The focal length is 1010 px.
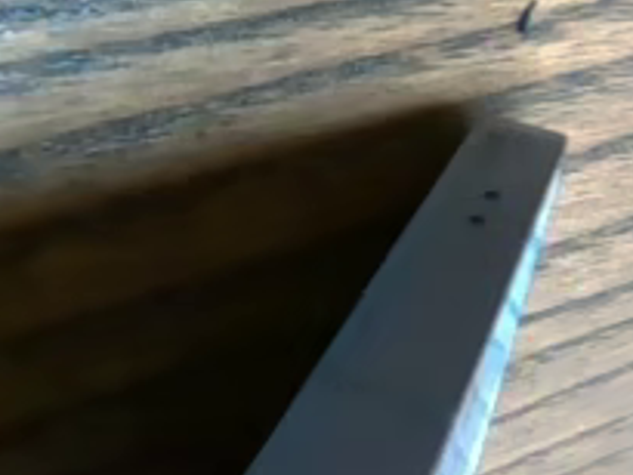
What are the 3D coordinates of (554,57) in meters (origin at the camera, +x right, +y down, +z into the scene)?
(0.021, -0.016, 0.090)

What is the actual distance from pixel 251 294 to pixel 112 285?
13mm

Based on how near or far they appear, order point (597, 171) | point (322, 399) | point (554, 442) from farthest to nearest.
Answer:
point (554, 442)
point (597, 171)
point (322, 399)

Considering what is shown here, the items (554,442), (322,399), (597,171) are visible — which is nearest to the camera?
(322,399)

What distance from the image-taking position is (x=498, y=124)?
9.1 centimetres

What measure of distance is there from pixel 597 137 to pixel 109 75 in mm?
51

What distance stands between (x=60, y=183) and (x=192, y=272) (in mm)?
15

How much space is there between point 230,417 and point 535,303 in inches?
1.41

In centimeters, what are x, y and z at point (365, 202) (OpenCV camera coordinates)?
(0.4, -0.3, 8.8)

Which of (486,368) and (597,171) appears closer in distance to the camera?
(486,368)

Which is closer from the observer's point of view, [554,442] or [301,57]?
[301,57]

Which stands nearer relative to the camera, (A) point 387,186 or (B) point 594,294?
(A) point 387,186

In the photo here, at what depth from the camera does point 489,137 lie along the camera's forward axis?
9.0cm

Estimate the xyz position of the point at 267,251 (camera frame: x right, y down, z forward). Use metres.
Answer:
(-0.004, 0.001, 0.085)

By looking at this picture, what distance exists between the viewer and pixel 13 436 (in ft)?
0.26

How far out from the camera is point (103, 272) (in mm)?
77

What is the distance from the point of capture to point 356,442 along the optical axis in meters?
0.07

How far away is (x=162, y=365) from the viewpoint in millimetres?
85

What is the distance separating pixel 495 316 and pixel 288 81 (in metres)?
0.02

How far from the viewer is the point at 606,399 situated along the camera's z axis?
125 mm

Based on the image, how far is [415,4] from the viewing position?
0.263 ft

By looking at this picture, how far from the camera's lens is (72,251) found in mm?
75

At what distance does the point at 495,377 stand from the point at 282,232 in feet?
0.07
